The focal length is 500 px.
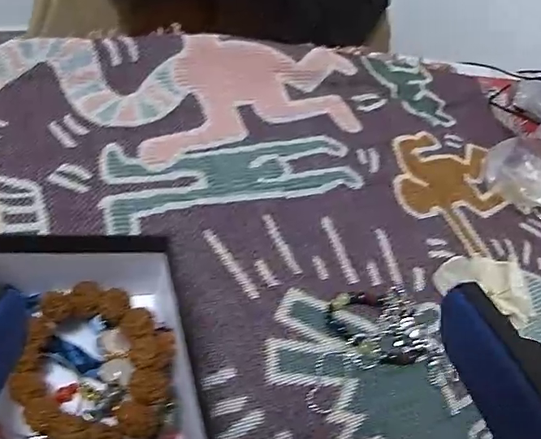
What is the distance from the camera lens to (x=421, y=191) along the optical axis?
1.481 feet

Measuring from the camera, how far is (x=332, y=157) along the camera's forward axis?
0.446 meters

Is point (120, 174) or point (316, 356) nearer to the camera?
point (316, 356)

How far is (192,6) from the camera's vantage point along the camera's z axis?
622 millimetres

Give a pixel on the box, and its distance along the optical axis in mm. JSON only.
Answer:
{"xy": [80, 356], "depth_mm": 245}

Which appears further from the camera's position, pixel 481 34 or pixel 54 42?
pixel 481 34

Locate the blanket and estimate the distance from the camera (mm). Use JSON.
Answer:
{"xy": [276, 225], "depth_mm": 371}

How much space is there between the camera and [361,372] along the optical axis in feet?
1.003

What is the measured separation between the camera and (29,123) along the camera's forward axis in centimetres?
36.1

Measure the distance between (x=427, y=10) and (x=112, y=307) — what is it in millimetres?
1235

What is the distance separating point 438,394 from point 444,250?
0.139 meters

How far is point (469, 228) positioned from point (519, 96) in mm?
195

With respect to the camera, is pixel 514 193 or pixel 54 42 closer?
pixel 54 42

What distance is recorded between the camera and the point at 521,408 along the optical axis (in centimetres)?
8.3

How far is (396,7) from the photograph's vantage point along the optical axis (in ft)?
4.282

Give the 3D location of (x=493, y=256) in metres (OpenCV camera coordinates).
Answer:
(0.200, 0.039, 0.420)

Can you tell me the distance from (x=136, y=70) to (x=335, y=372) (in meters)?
0.312

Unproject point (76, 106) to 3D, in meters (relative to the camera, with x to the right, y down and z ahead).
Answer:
(-0.163, -0.092, 0.392)

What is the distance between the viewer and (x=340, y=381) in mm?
298
